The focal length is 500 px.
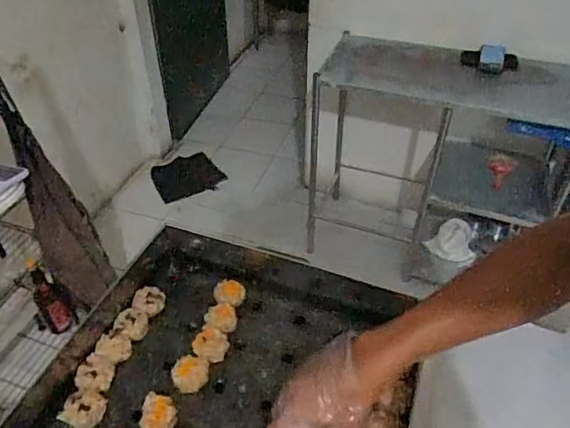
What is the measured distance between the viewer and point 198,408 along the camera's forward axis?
2.060 ft

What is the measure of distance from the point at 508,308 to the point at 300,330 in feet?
0.976

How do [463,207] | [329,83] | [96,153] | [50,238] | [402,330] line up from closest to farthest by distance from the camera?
[402,330] < [50,238] < [329,83] < [463,207] < [96,153]

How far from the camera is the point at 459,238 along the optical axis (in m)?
1.982

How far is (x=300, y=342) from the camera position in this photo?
0.694 m

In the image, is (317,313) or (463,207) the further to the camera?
(463,207)

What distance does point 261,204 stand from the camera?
2390 millimetres

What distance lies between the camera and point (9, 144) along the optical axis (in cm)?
110.9

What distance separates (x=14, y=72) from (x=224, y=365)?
1.452 meters

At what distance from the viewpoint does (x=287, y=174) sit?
7.569 feet

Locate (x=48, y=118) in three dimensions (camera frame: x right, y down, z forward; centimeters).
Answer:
(-92.5, -37.3, 189.3)

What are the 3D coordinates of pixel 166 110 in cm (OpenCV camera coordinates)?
(-55.5, -48.4, 228.1)

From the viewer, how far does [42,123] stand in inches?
74.41

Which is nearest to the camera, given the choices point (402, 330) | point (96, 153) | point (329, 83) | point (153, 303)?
point (402, 330)

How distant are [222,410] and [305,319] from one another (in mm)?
165

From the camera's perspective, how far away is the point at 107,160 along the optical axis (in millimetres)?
2211

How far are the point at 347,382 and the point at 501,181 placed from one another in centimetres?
146.0

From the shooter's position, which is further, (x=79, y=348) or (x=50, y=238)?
(x=50, y=238)

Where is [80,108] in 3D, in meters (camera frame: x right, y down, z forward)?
(-0.830, -0.428, 1.965)

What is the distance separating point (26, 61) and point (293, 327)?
4.567 feet

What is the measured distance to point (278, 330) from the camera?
710 millimetres

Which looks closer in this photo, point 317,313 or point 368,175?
point 317,313

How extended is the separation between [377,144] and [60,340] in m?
1.379
